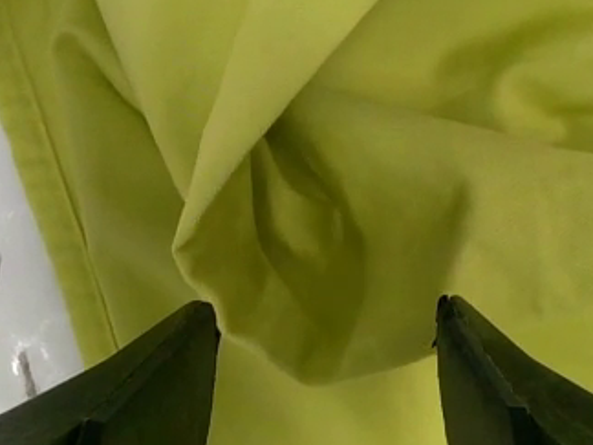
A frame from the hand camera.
### How far away from the fingertips is the cloth at [308, 28]? A rough figure will do. Tell me briefly.
The distance from the fingertips to the cloth at [308, 28] is 6 cm.

